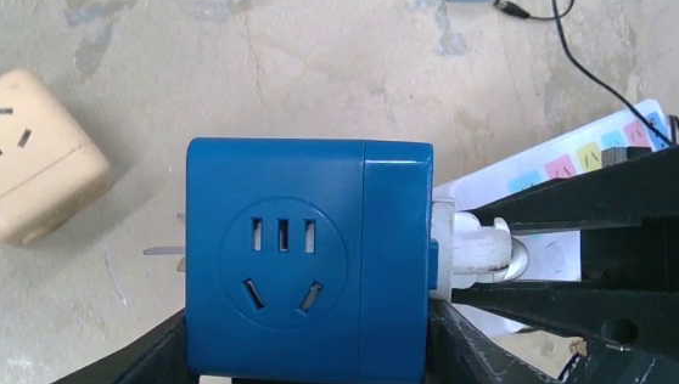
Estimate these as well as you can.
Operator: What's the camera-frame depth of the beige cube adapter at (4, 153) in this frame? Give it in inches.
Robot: 8.5 inches
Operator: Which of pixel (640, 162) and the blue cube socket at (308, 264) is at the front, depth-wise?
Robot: The blue cube socket at (308, 264)
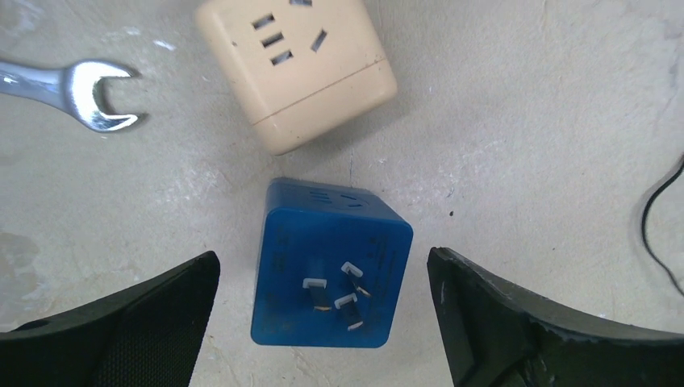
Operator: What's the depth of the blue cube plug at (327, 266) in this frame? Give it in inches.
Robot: 5.3 inches
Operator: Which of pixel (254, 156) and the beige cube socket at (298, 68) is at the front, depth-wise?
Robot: The beige cube socket at (298, 68)
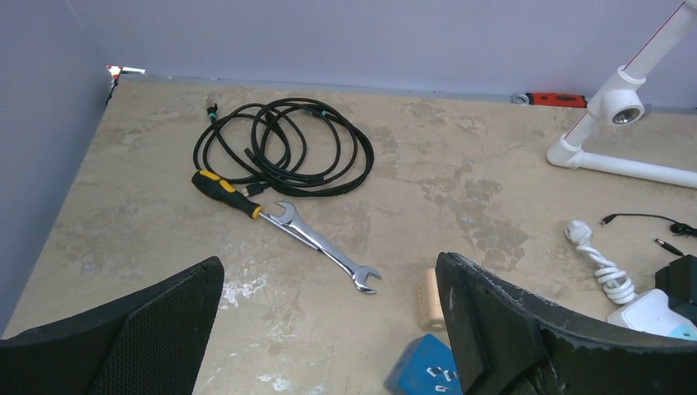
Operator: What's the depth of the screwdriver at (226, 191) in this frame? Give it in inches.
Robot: 17.8 inches
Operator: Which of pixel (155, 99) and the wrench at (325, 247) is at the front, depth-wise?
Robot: The wrench at (325, 247)
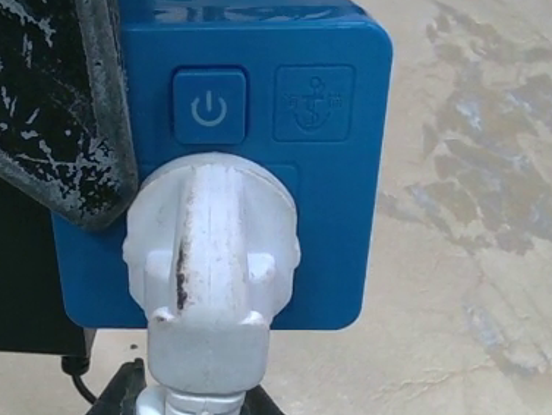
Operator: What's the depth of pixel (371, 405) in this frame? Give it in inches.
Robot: 11.0 inches
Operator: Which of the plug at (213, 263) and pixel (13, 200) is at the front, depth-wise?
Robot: The plug at (213, 263)
